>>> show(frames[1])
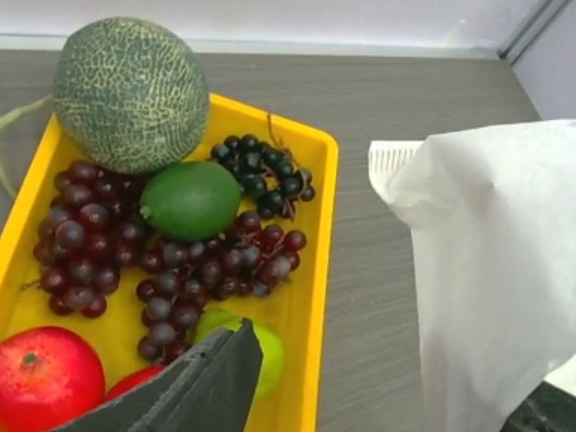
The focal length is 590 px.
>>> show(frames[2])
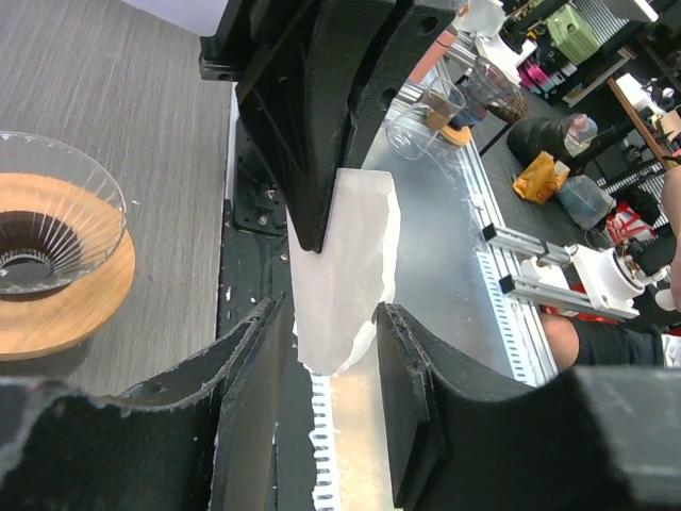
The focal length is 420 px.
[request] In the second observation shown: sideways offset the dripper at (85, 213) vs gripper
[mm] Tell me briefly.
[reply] Just about 150 millimeters to the left.
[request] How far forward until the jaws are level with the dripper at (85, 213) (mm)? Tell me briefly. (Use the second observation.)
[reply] The dripper at (85, 213): 100 millimeters.
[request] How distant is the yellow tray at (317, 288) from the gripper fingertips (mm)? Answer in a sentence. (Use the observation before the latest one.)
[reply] I'd put it at 356 millimeters.
